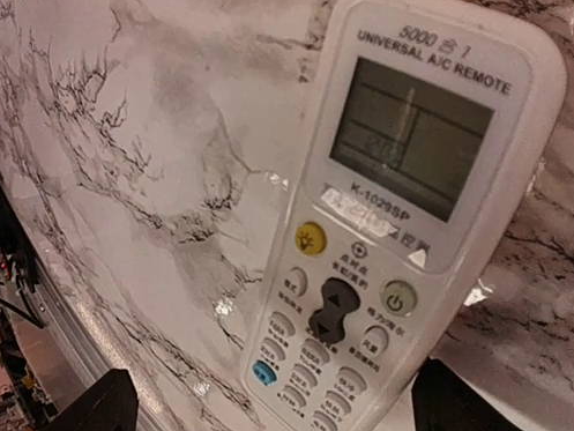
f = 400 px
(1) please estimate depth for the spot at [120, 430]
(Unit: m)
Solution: In camera coordinates, the spot at [120, 430] has a depth of 0.084 m.
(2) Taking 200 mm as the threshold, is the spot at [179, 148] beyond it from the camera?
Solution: No.
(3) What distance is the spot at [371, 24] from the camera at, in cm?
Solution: The camera sees the spot at [371, 24] at a depth of 6.9 cm.
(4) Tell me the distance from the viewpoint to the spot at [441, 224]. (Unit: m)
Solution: Measured from the camera, the spot at [441, 224] is 0.072 m away.
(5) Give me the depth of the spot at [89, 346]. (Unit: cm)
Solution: Seen from the camera, the spot at [89, 346] lies at a depth of 31.7 cm.
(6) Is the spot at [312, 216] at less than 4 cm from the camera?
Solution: No.
